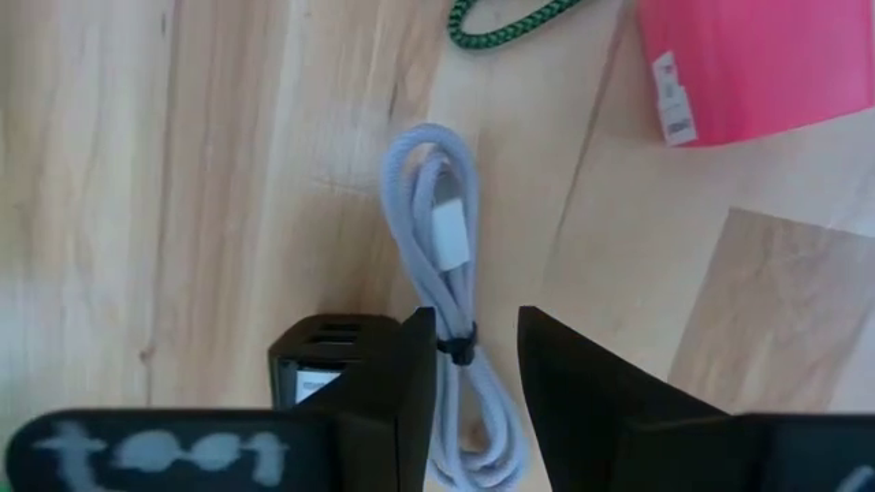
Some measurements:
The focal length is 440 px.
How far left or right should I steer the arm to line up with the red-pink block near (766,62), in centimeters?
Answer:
Right: 5.2 cm
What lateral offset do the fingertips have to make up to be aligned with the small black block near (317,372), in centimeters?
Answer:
Left: 4.1 cm
